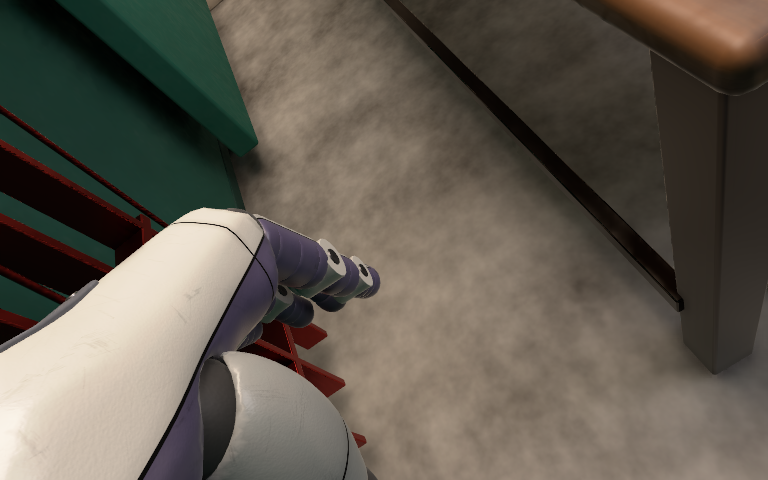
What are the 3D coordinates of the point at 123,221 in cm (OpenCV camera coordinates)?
(-38.5, -2.7, 75.9)

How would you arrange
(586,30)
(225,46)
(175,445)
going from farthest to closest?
(225,46), (586,30), (175,445)

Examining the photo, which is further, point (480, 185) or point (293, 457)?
point (480, 185)

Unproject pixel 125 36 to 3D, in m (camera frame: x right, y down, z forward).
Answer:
(-0.619, -0.487, 1.229)

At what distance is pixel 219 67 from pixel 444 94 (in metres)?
0.80

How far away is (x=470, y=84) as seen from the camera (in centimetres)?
107.6

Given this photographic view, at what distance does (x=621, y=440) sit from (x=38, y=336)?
92.9 centimetres

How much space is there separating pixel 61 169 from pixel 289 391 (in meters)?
1.03

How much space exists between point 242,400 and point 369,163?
1371mm

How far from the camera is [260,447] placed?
92 millimetres

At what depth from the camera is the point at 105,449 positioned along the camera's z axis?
0.07 metres

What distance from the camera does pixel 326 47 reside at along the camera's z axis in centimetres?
183.9

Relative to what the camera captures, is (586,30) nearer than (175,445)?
No

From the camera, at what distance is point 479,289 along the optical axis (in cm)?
109.0

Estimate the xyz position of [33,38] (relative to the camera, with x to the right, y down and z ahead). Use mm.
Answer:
(-781, -449, 1144)

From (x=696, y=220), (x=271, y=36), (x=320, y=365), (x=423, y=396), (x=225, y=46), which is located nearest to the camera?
(x=696, y=220)

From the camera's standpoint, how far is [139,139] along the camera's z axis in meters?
1.29

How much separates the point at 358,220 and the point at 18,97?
765 millimetres

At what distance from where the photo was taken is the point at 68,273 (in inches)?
24.72

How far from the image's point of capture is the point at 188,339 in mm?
92

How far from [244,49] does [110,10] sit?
39.23 inches

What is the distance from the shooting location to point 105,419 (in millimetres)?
72
